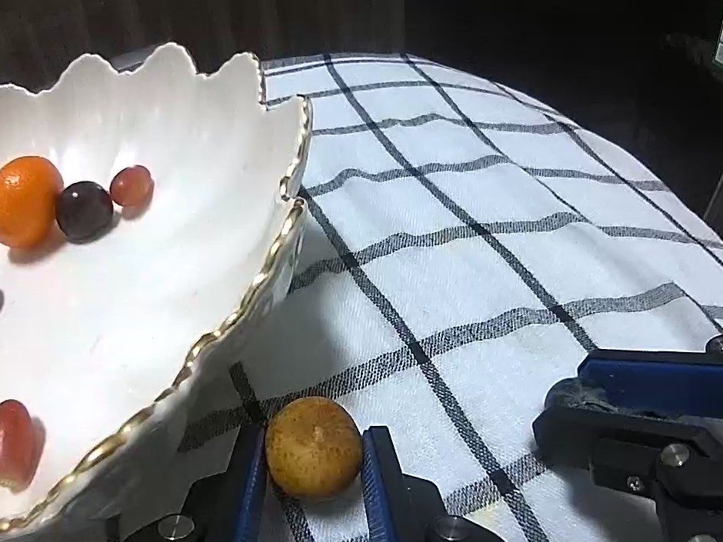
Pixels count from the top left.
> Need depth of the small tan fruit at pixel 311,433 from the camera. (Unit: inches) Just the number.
4.4
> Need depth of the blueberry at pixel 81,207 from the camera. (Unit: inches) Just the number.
7.7
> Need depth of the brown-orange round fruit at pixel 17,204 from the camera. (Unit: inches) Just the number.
7.2
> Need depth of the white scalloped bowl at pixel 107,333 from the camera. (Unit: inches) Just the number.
6.7
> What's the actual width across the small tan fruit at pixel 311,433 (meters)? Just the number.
0.024
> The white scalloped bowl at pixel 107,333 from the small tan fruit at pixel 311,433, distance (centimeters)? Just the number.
10.0
